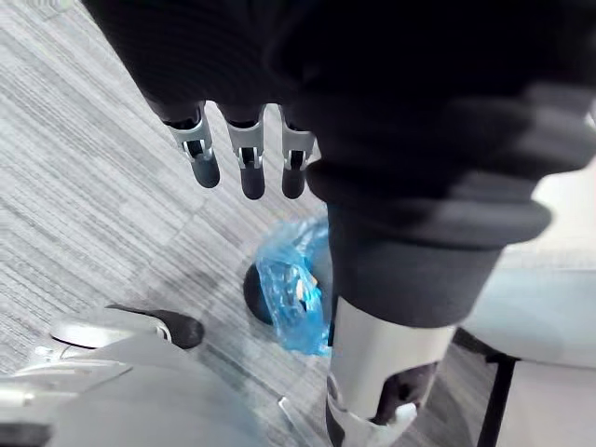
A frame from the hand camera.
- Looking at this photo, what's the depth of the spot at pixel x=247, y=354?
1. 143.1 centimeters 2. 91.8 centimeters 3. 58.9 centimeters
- 3
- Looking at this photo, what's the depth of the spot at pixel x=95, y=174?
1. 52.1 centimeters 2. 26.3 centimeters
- 1
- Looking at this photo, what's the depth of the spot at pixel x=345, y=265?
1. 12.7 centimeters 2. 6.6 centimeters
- 2
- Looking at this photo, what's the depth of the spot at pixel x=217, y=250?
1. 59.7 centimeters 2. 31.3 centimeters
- 1
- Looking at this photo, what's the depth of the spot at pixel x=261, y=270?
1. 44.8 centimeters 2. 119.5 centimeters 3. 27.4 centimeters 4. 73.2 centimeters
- 1
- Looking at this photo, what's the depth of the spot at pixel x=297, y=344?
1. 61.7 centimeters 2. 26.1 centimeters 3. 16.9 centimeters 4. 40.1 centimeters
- 4
